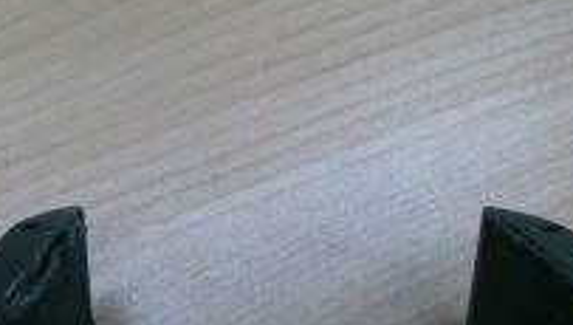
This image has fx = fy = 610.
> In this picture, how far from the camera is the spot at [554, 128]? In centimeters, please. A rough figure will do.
Approximately 14 cm.
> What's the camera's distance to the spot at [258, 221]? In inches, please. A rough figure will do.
Approximately 5 in.
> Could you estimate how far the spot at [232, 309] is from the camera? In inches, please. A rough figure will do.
Approximately 4 in.
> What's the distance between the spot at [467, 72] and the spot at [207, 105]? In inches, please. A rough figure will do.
Approximately 2 in.
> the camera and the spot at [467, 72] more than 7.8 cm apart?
Yes.
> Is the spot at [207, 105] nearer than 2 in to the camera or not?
No.
